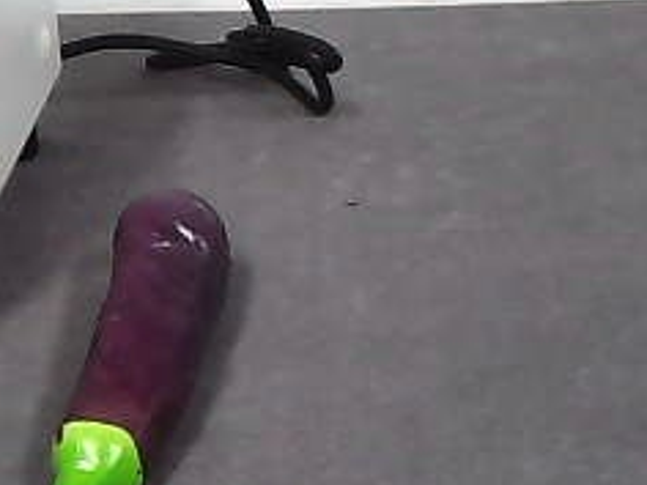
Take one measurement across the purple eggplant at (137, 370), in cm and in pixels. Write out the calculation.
True size: about 3.4 cm
Edge pixels: (87, 356), (192, 386)
Size in pixels = sqrt((192 - 87)^2 + (386 - 356)^2) = 109 px
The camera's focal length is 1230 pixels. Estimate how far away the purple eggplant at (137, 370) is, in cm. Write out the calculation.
Depth = focal length * true size / size in pixels = 1230 * 3.4 / 109 = 38.4 cm
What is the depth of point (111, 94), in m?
0.661
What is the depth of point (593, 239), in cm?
50.8
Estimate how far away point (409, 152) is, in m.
0.589
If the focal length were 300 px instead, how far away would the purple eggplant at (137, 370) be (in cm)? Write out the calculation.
Depth = focal length * true size / size in pixels = 300 * 3.4 / 109 = 9.4 cm
